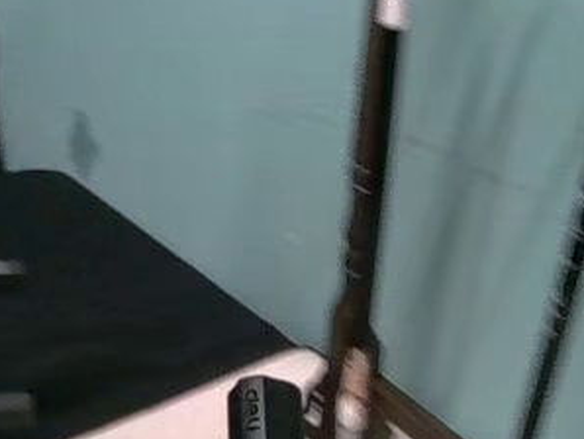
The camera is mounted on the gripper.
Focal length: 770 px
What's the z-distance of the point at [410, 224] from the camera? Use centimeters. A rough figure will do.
The point at [410, 224] sits about 45 cm away.

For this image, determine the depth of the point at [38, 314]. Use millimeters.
About 535 mm from the camera.

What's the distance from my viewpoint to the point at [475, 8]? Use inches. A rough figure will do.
Roughly 15 in from the viewpoint.

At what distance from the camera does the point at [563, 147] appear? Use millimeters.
Roughly 361 mm from the viewpoint.

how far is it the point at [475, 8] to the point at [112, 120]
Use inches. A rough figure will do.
Straight line: 14 in.

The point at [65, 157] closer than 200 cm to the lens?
Yep.

